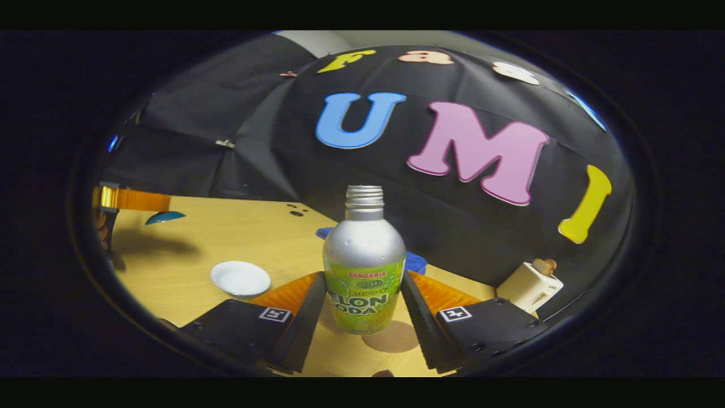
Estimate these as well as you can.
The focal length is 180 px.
Q: How broad is the bottle near (363, 266)?
A: About 0.055 m across.
Q: Depth estimate for the bottle near (363, 266), please.
A: Around 0.104 m.
